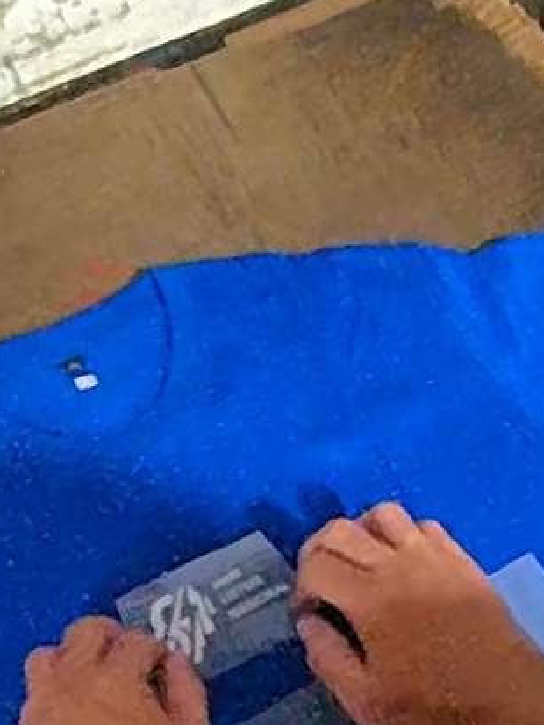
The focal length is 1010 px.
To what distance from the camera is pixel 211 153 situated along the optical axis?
2.431 ft

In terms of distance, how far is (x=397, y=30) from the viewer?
81.6 cm

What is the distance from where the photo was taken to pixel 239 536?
2.047 ft

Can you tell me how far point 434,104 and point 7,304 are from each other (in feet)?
1.177

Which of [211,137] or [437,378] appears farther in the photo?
[211,137]

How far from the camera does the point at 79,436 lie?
0.641m

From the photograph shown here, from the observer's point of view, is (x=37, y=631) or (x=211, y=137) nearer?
(x=37, y=631)

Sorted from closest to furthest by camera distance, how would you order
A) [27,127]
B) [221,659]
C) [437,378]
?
[221,659] < [437,378] < [27,127]

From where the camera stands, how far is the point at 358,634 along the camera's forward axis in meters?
0.536

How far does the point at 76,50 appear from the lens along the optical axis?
2.688 feet

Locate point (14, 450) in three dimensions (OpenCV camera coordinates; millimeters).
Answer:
(-162, 55, 634)

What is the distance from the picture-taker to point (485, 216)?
0.733 meters

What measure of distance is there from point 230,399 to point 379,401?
95 mm

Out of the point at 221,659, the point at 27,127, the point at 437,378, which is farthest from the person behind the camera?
the point at 27,127

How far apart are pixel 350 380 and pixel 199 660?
0.199 m

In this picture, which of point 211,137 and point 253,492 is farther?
point 211,137

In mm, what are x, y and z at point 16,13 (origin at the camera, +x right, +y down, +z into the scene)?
(-196, -268, 754)

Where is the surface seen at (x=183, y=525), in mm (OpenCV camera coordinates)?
(-55, 100, 625)

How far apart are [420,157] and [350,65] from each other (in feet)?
0.334

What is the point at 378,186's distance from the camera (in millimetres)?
743

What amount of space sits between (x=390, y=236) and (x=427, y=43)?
192mm

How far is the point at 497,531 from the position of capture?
624mm

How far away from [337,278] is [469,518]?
183 mm
